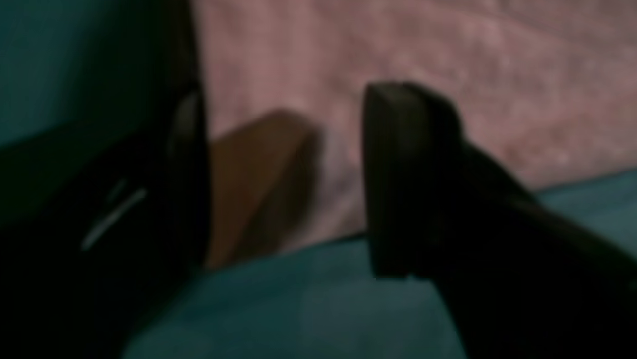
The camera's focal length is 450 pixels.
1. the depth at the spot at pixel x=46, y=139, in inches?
3.9 inches.
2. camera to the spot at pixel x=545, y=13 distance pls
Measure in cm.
16.3 centimeters.
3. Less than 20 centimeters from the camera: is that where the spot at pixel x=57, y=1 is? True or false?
True.
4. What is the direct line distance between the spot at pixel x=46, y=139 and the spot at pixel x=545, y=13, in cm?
16.5 centimeters.
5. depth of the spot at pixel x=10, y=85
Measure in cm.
9.6 centimeters.
